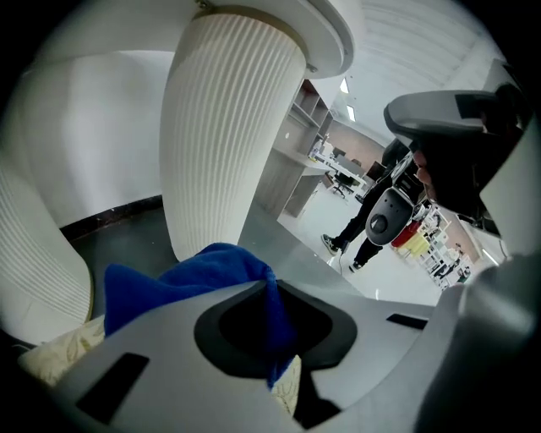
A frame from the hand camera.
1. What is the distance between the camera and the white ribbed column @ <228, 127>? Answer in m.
0.188
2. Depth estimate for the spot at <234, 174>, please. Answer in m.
0.264
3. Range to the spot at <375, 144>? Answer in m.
3.433
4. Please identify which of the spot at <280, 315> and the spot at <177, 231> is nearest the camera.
spot at <280, 315>
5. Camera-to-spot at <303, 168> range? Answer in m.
0.782
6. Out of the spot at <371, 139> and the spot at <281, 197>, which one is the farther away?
spot at <371, 139>
